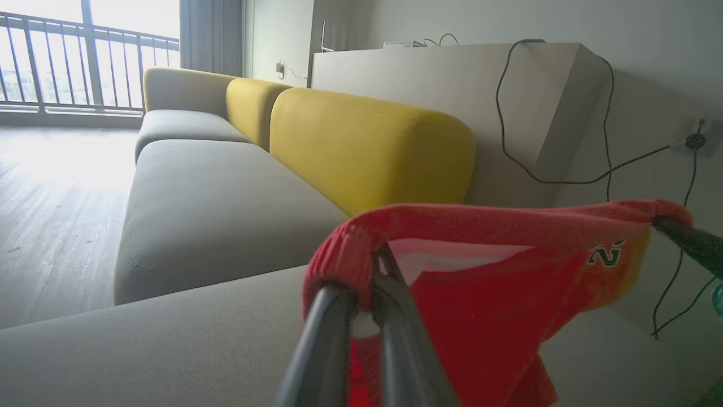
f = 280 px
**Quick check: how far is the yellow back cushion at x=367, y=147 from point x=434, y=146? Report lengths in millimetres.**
196

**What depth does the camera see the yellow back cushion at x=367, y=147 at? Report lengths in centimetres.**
82

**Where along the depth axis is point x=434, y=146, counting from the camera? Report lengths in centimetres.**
74

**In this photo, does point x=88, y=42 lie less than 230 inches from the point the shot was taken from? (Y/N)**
Y

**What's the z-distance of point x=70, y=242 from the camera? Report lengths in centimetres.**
104

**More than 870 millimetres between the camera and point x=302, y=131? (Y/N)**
Y

